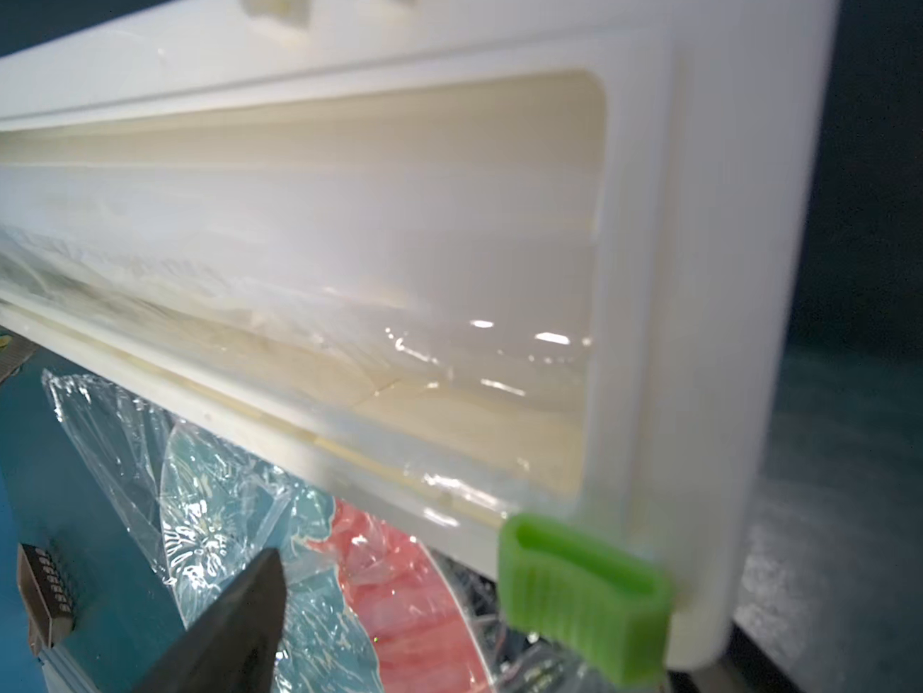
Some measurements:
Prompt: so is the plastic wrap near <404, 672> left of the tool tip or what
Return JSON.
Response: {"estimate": true}

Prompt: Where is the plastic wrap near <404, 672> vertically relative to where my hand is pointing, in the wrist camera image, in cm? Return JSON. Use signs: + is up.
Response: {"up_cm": -12.7}

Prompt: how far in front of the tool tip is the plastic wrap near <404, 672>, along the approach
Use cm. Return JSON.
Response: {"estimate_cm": 5.7}

